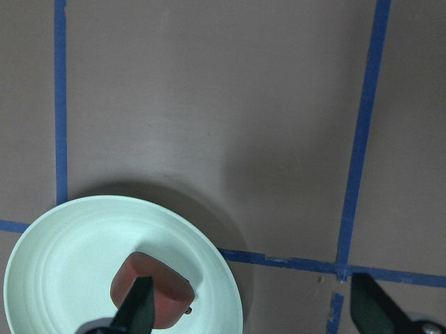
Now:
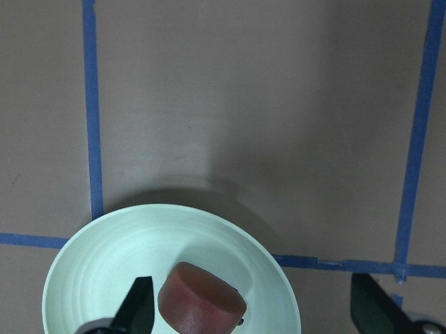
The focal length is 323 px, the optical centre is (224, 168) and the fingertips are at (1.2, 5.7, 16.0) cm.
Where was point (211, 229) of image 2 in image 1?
[166, 222]
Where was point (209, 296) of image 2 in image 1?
[159, 284]
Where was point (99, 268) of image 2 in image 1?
[60, 254]
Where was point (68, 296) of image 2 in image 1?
[30, 279]
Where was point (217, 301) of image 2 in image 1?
[166, 290]
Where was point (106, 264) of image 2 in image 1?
[67, 249]
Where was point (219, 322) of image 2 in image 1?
[166, 309]
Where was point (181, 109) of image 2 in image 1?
[142, 108]
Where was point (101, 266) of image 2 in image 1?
[62, 252]
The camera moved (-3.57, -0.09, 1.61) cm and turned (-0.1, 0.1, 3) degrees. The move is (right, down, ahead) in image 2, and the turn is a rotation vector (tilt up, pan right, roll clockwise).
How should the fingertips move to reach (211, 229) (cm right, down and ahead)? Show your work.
Same point in image 1: (166, 222)
Lens distortion: small
Without the rotation = (166, 222) rotated by (0.1, -0.1, -3) degrees = (168, 224)
Shift in x = 168 - 211 = -43 px
Pixels from centre = 168 - 224 = -56 px
Depth = (focal length * move right - pixels from centre * move ahead) / shift = (323 * (-3.57) - (-56) * 1.61) / (-43) = (-1153.11 - (-90.16)) / (-43) = -1062.95 / (-43) = 24.7 cm
Right of the camera = (x - centre x) * depth / focal length = (211 - 224) * 24.7 / 323 = -1.0 cm
Down from the camera = (y - centre y) * depth / focal length = (229 - 168) * 24.7 / 323 = 4.7 cm
From the fingertips = (right, down, depth) - fingertips = (-1.0, 4.7, 24.7) - (1.2, 5.7, 16.0) = (-2.2, -1.0, 8.7) cm
Between the fingers? no
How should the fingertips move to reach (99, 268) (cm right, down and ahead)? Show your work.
Same point in image 1: (60, 254)
Lens distortion: small
Without the rotation = (60, 254) rotated by (0.1, -0.1, -3) degrees = (64, 262)
Shift in x = 64 - 99 = -35 px
Pixels from centre = 64 - 224 = -160 px
Depth = (focal length * move right - pixels from centre * move ahead) / shift = (323 * (-3.57) - (-160) * 1.61) / (-35) = (-1153.11 - (-257.6)) / (-35) = -895.51 / (-35) = 25.6 cm
Right of the camera = (x - centre x) * depth / focal length = (99 - 224) * 25.6 / 323 = -9.9 cm
Down from the camera = (y - centre y) * depth / focal length = (268 - 168) * 25.6 / 323 = 7.9 cm
From the fingertips = (right, down, depth) - fingertips = (-9.9, 7.9, 25.6) - (1.2, 5.7, 16.0) = (-11.1, 2.2, 9.6) cm
Between the fingers? no
